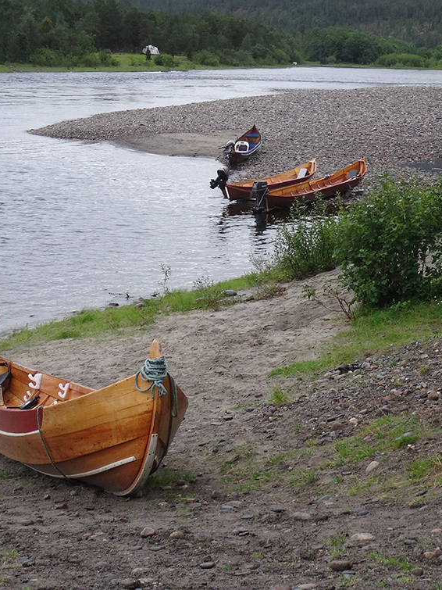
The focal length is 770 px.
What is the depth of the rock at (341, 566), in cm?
550.0
